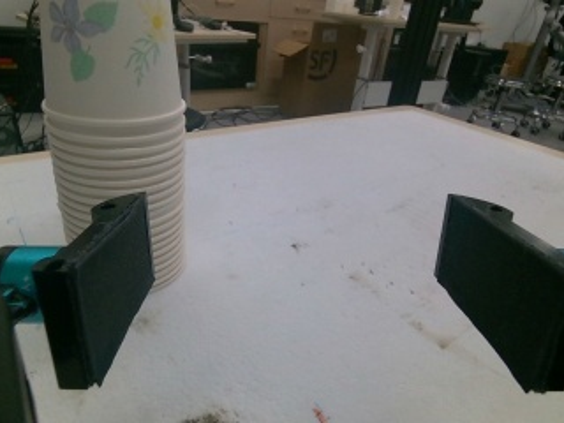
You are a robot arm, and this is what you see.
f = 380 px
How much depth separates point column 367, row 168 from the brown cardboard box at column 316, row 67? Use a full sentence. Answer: How much farther the brown cardboard box at column 316, row 67 is than point column 367, row 168 from the camera: 2182 mm.
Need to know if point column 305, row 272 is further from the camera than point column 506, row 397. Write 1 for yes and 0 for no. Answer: 1
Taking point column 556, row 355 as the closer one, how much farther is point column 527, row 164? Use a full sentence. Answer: How much farther point column 527, row 164 is than point column 556, row 355 from the camera: 455 mm.
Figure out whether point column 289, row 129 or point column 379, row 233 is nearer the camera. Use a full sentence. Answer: Of point column 379, row 233 and point column 289, row 129, the camera is closer to point column 379, row 233.
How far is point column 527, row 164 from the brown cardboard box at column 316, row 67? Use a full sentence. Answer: The estimated distance from the brown cardboard box at column 316, row 67 to point column 527, row 164 is 2303 mm.
